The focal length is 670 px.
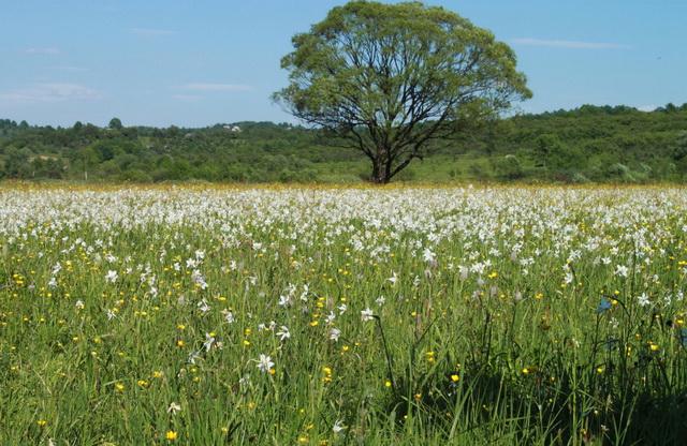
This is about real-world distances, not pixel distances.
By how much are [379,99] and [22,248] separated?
31.0 metres

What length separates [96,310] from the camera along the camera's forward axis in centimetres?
490

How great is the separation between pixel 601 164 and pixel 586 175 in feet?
20.1

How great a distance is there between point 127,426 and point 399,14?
122ft

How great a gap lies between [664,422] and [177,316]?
297cm

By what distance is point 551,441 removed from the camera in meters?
2.80

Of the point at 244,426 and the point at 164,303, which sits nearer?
the point at 244,426

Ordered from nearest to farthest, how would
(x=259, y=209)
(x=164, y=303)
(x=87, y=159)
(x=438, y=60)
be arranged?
(x=164, y=303), (x=259, y=209), (x=438, y=60), (x=87, y=159)

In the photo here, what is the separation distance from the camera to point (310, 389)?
9.78ft

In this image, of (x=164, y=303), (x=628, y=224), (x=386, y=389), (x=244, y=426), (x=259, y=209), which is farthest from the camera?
(x=259, y=209)

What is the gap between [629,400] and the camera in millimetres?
3156

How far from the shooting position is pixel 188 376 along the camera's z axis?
10.8ft

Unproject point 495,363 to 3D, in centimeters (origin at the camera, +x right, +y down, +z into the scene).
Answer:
(80, 74, 353)

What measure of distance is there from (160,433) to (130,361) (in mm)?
1239

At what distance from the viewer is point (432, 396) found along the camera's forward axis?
3109 mm

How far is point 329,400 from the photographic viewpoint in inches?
133

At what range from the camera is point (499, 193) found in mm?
20141

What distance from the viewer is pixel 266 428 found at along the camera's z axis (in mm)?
2775

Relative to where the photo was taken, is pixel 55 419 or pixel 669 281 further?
pixel 669 281

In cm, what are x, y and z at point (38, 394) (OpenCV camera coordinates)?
(-147, 83, 323)

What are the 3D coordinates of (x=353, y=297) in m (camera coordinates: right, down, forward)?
(0.08, 0.57, 5.08)

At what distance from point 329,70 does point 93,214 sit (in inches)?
1133

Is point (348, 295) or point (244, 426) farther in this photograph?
point (348, 295)
